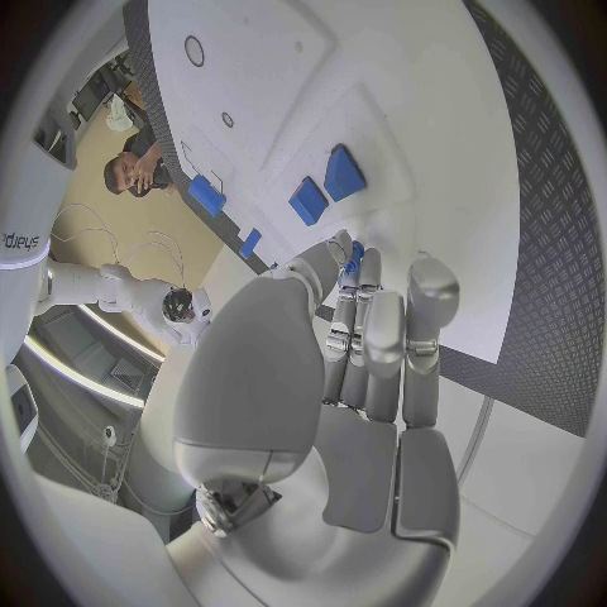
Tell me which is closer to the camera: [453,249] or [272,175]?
[453,249]

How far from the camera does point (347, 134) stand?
6.7 centimetres

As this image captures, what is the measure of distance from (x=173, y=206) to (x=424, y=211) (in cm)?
230.8

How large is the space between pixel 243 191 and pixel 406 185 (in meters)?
0.193

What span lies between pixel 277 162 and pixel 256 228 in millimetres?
123

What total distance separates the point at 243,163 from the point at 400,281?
0.577 ft

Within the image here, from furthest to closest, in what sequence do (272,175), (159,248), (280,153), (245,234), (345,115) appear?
(159,248)
(245,234)
(272,175)
(280,153)
(345,115)

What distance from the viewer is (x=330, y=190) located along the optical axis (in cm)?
8.0

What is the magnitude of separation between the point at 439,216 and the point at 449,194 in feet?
0.047

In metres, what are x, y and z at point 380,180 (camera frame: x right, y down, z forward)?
(0.039, -0.053, 0.076)

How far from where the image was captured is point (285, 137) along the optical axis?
0.307 ft

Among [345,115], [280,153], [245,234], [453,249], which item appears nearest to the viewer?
[345,115]

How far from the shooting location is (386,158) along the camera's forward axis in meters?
0.066

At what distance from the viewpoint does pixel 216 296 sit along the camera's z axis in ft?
5.648

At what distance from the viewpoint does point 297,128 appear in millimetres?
83

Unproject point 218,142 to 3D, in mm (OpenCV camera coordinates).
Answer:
(-89, -134, 132)

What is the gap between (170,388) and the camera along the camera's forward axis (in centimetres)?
139.1

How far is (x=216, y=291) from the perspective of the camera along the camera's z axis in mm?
1743

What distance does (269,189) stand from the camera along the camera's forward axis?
0.154 meters

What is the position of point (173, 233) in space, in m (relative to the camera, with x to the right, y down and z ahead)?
(-1.483, -0.654, 1.540)

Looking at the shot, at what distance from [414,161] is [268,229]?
0.621ft

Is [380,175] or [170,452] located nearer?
[380,175]

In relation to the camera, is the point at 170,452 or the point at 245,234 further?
the point at 170,452
